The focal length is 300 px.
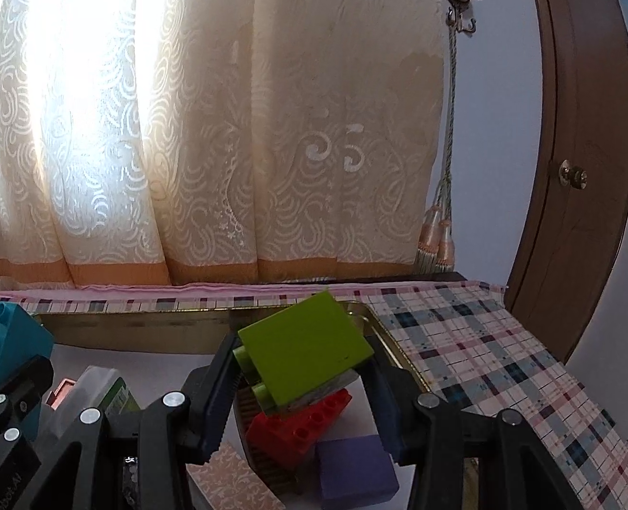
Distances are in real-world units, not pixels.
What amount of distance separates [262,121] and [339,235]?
0.505 ft

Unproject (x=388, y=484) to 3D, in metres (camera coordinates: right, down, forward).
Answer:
(0.039, 0.114, 0.110)

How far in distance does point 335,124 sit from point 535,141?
460mm

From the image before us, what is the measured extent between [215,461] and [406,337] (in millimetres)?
214

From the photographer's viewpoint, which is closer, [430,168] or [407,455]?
[407,455]

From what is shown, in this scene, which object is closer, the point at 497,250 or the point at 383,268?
the point at 383,268

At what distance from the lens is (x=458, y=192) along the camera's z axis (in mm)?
419

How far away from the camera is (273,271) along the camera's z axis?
1.121 feet

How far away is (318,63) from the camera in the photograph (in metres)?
0.238

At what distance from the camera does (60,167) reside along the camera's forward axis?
0.217 metres

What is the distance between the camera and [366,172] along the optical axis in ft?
1.006

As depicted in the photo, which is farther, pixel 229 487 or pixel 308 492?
pixel 308 492

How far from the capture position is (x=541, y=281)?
21.83 inches

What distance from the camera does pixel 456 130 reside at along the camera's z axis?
373mm

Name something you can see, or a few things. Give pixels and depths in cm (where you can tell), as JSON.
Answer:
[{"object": "lime-green brick", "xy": [304, 351], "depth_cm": 9.5}, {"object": "purple block", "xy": [355, 470], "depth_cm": 11.9}, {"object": "wooden door", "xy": [583, 152]}, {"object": "red brick", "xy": [296, 425], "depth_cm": 13.0}, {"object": "teal brick", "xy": [2, 349]}, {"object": "pink patterned box", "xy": [238, 494], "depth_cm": 8.7}]

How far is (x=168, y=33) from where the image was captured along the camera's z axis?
21.1cm

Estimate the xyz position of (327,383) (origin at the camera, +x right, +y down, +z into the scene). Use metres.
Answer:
(0.005, 0.041, 0.089)

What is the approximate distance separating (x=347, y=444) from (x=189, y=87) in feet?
1.020
